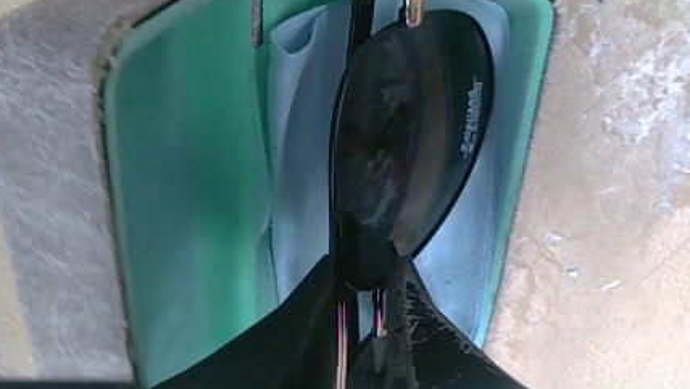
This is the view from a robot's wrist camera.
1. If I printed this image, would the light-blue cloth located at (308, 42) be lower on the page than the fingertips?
No
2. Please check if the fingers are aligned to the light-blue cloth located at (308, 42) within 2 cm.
No
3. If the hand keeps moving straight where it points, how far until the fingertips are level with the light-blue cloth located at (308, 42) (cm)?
3.3
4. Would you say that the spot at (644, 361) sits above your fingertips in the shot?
No
